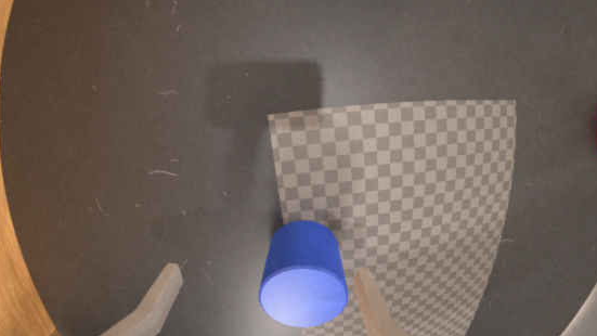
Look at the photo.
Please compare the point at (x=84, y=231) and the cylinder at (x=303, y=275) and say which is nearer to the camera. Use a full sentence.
Comparing the point at (x=84, y=231) and the cylinder at (x=303, y=275), the smaller distance from the camera belongs to the cylinder at (x=303, y=275).

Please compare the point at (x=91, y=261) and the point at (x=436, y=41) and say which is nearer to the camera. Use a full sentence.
Comparing the point at (x=91, y=261) and the point at (x=436, y=41), the smaller distance from the camera belongs to the point at (x=436, y=41).

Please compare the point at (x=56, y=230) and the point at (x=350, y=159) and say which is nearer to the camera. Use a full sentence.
Comparing the point at (x=56, y=230) and the point at (x=350, y=159), the smaller distance from the camera belongs to the point at (x=350, y=159).

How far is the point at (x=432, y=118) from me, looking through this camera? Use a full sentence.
The point at (x=432, y=118) has a depth from the camera of 0.158m.

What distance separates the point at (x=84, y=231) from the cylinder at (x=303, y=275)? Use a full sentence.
The straight-line distance between the point at (x=84, y=231) and the cylinder at (x=303, y=275) is 0.241m.

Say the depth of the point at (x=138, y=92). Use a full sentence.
Looking through the camera, the point at (x=138, y=92) is about 0.157m away.

